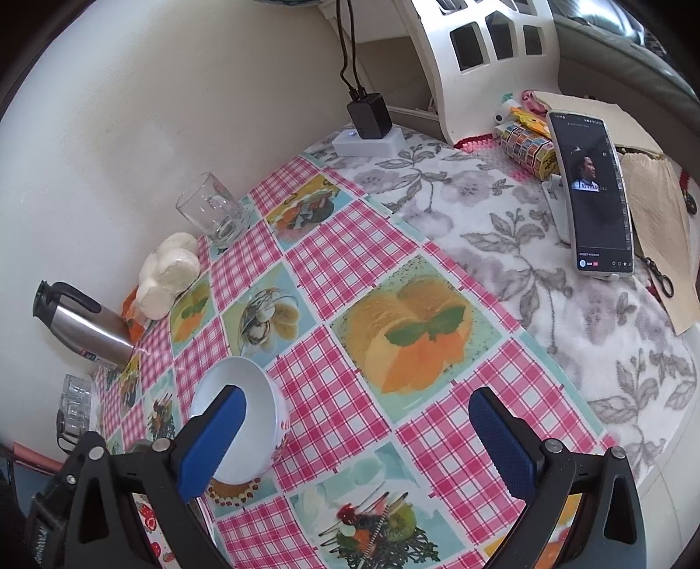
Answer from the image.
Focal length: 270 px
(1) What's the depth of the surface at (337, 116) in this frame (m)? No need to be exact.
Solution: Depth: 0.48 m.
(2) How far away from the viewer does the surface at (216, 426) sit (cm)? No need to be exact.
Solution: About 8 cm from the camera.
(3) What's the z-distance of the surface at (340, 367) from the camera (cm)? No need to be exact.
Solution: I'd estimate 24 cm.
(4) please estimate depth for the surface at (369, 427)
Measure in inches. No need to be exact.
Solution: 8 in, roughly.
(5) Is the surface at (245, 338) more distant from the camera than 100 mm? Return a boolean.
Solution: true
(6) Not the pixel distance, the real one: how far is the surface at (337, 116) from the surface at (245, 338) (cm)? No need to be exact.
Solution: 50 cm
